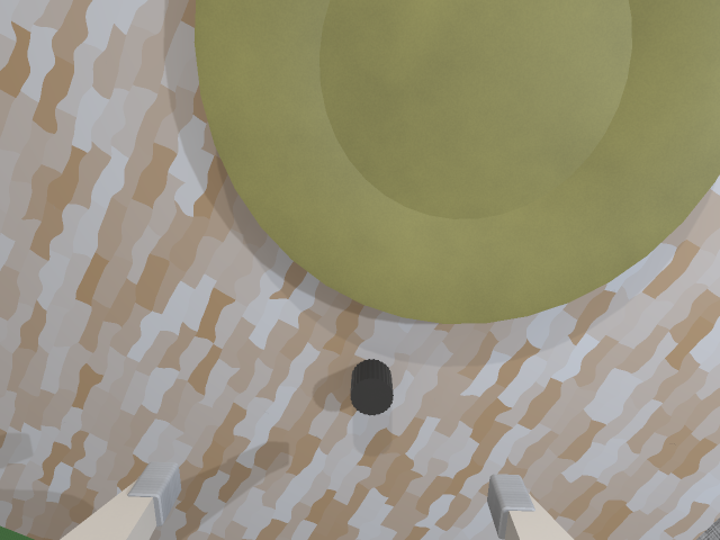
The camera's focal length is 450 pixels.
Where along the depth axis is point (520, 243), counting from the camera? Round it.
20 centimetres
I'd like to know which is nearer the camera: point (180, 530) or the plate at (464, 141).
the plate at (464, 141)
dist the cap at (371, 387) to point (66, 248)? Round it.
16 centimetres
